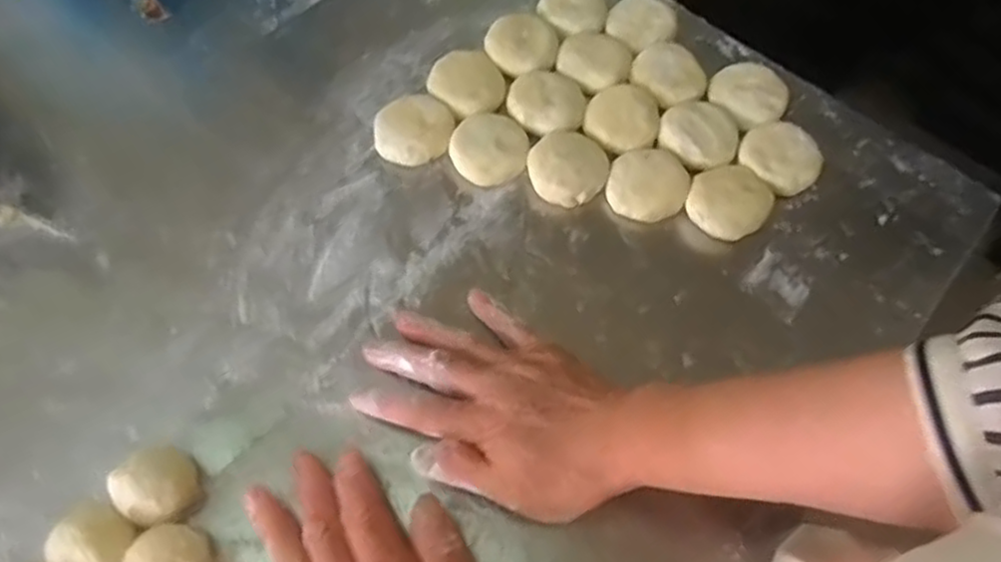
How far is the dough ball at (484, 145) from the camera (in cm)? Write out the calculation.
Opposite edges: (448, 147), (530, 147)
Physical size ~ 6.0 cm
Size in pixels = 530 - 448 = 82 px
Focal length ~ 730 px
Depth = focal length * physical size / size in pixels = 730 * 6.0 / 82 = 53.4 cm
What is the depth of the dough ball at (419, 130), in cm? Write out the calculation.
Opposite edges: (372, 126), (455, 126)
Physical size ~ 6.1 cm
Size in pixels = 455 - 372 = 83 px
Depth = focal length * physical size / size in pixels = 730 * 6.1 / 83 = 53.7 cm
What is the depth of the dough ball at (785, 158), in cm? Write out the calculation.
Opposite edges: (750, 129), (814, 182)
Physical size ~ 6.1 cm
Size in pixels = sqrt((814 - 750)**2 + (182 - 129)**2) = 83 px
Depth = focal length * physical size / size in pixels = 730 * 6.1 / 83 = 53.7 cm
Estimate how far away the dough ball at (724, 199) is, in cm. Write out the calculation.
Opposite edges: (685, 203), (774, 203)
Physical size ~ 6.4 cm
Size in pixels = 774 - 685 = 89 px
Depth = focal length * physical size / size in pixels = 730 * 6.4 / 89 = 52.5 cm
